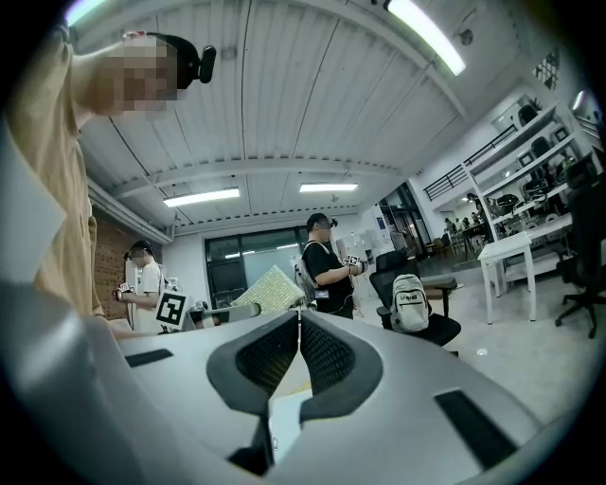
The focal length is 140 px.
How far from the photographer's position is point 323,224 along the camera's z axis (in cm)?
136.0

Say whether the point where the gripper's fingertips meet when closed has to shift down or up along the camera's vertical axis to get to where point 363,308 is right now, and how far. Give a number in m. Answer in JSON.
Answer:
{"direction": "down", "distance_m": 1.704}

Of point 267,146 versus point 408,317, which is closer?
point 408,317

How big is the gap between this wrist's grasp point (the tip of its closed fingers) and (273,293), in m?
0.215

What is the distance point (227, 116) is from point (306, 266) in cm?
203.6

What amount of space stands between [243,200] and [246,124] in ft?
6.325

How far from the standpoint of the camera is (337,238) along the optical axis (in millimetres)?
4649

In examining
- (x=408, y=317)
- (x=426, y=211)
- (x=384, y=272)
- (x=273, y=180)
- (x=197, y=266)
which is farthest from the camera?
(x=426, y=211)

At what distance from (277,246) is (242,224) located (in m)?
1.289

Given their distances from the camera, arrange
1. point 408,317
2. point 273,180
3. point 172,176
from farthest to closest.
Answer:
point 273,180 → point 172,176 → point 408,317

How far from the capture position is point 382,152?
8.085ft

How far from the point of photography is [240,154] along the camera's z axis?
6.601 feet

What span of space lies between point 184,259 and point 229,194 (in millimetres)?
2780

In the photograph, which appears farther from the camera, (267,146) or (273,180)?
(273,180)

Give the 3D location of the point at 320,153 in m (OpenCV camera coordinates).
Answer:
(0.392, -1.600, 2.354)

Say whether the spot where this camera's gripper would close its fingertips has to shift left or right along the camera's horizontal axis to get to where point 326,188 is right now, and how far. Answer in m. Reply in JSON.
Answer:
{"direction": "right", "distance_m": 0.543}

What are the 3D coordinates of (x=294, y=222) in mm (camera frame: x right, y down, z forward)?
(-127, -649, 4609)

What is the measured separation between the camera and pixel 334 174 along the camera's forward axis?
304.1 cm

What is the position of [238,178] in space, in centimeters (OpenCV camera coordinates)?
(-116.5, -122.4, 251.6)

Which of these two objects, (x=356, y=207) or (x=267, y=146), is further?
(x=356, y=207)

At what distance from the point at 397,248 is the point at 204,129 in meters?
6.575

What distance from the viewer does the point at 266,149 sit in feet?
6.643

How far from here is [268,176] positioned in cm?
269.2

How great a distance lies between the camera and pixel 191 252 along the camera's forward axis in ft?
11.942

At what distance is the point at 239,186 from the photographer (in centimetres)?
273.8

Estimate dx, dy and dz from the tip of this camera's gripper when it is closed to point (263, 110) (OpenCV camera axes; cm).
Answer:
(-43.5, -171.7, 130.5)

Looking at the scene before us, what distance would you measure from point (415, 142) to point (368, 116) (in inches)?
58.73
